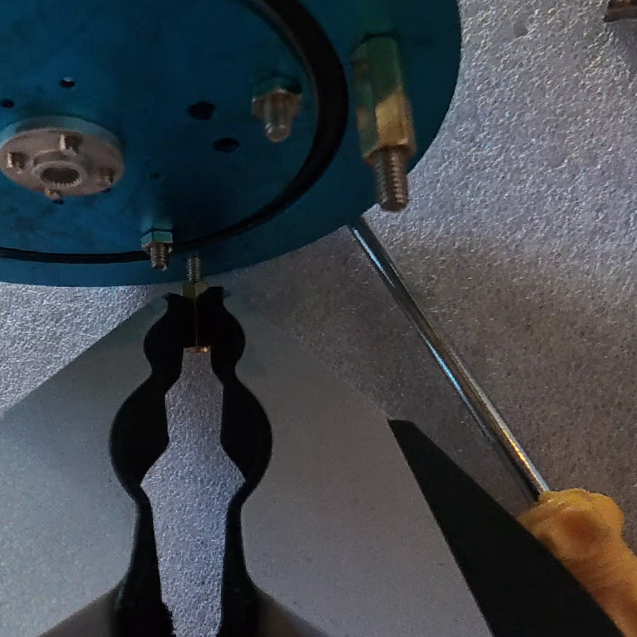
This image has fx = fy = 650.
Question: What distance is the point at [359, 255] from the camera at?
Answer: Around 6 inches.

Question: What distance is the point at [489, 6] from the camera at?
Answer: Around 6 inches.

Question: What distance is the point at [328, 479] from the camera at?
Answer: Around 3 inches.

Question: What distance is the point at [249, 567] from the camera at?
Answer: Around 3 inches.

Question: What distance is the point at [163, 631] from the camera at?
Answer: Around 5 inches.

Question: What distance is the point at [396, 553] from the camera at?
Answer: Around 3 inches.

